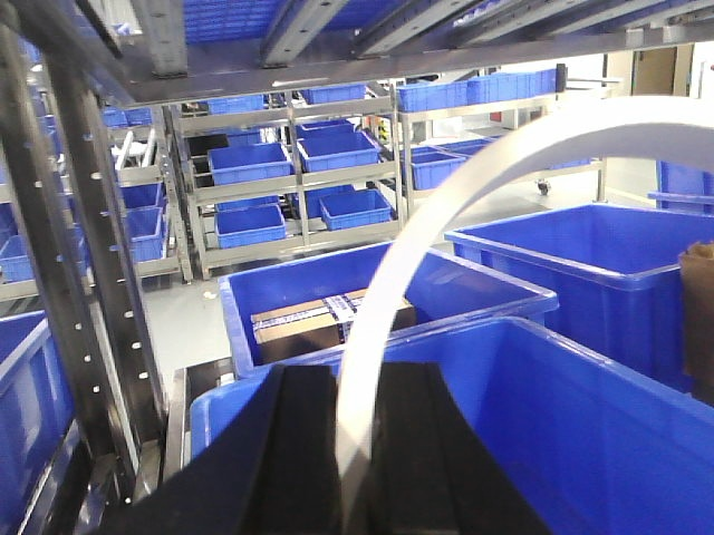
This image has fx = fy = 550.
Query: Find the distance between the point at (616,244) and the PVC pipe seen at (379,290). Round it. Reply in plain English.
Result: The Euclidean distance from the point at (616,244) to the PVC pipe seen at (379,290) measures 113 centimetres.
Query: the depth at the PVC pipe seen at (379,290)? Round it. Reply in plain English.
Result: The PVC pipe seen at (379,290) lies at roughly 11 centimetres from the camera.
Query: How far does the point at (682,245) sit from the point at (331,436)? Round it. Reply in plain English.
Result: Measured point to point, the point at (331,436) and the point at (682,245) are 105 centimetres apart.
